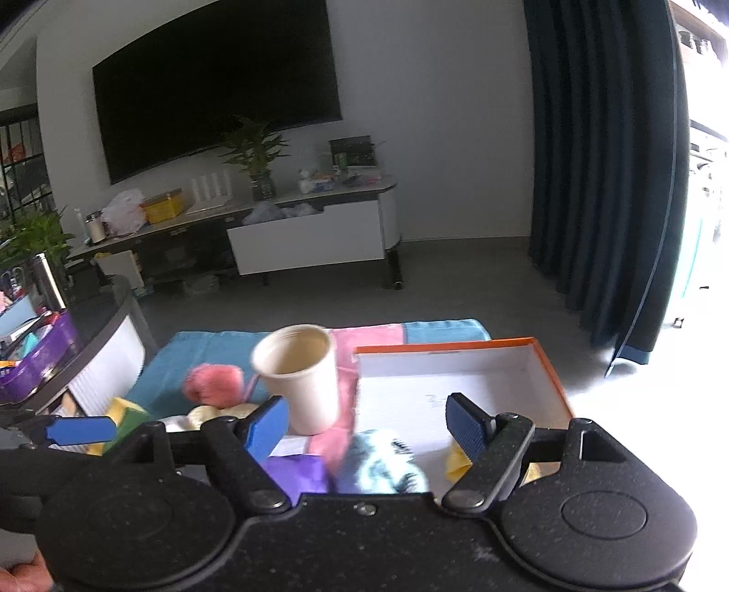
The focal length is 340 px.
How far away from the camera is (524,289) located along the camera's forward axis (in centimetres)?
132.5

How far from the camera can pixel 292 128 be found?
1357mm

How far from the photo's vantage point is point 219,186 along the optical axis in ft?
4.93

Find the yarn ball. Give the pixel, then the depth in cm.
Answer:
(382, 461), 25.8 cm

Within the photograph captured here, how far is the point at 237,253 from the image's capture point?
1278mm

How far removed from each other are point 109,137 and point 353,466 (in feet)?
6.95

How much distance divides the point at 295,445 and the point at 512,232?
1639mm

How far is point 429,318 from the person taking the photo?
4.106 feet

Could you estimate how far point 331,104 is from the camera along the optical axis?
1.29 meters

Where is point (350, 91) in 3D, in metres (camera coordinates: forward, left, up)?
(1.288, 0.073, 1.030)

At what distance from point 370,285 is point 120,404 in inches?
49.63

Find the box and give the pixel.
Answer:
(455, 369)

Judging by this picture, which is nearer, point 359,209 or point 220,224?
point 359,209

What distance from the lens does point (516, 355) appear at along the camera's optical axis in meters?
0.40

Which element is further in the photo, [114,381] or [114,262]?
[114,262]

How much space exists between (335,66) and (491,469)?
5.285 feet

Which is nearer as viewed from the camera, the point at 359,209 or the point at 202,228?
the point at 359,209

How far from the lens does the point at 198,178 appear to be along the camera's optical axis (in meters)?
1.48

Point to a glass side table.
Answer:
(97, 323)

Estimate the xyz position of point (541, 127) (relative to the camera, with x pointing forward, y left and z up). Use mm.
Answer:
(1142, -749, 820)
